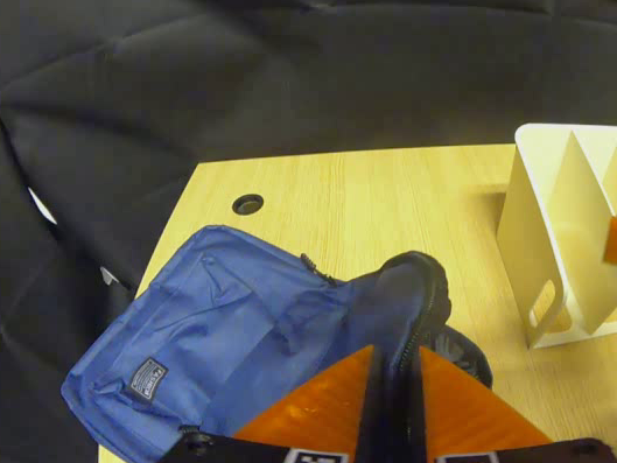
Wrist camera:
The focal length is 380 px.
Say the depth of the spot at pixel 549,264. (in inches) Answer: ~12.2in
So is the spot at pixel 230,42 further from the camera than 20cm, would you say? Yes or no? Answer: yes
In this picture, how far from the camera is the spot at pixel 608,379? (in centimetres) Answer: ~29.9cm
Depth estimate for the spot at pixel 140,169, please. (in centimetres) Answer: ~70.8cm
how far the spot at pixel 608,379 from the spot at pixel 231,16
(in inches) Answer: ~29.2in
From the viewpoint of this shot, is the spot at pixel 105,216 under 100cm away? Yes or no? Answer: yes
